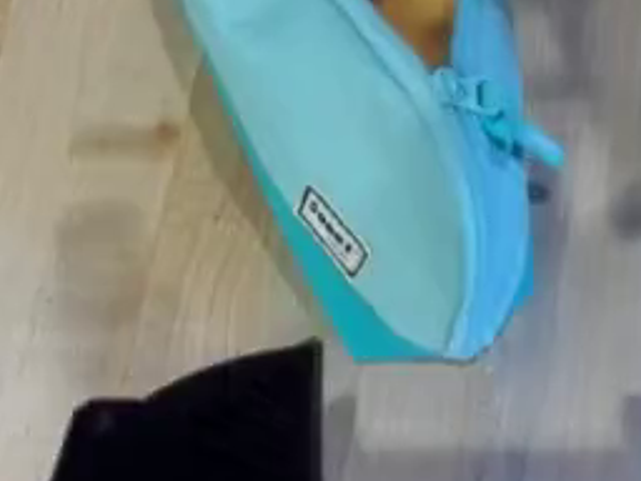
point <31, 422> depth (from camera) (mm): 347
additional distance point <426, 256> beyond point <184, 417> (mm): 169
depth to point <451, 231> (mm): 280
measured depth of point <118, 309> (mm): 358
point <23, 392> range from camera (mm): 351
measured depth of point <569, 159> (mm): 359
